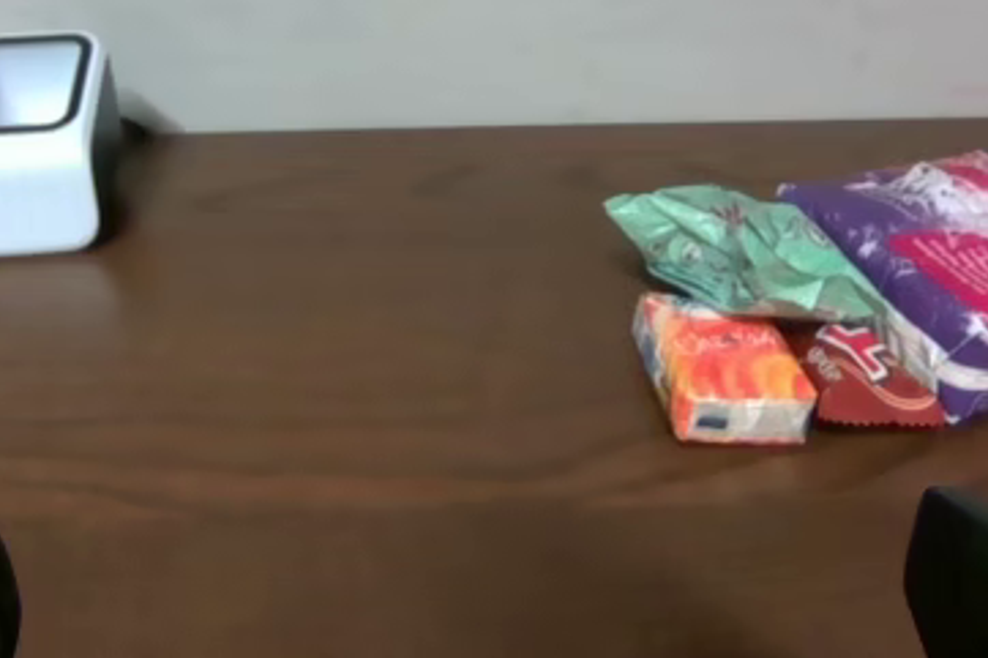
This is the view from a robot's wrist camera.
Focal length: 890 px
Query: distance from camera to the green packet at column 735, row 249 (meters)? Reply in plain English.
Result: Relative to the camera, the green packet at column 735, row 249 sits at a depth of 0.375 m.
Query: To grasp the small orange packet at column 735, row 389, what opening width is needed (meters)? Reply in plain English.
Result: A gripper closing on the small orange packet at column 735, row 389 needs an opening of about 0.059 m.
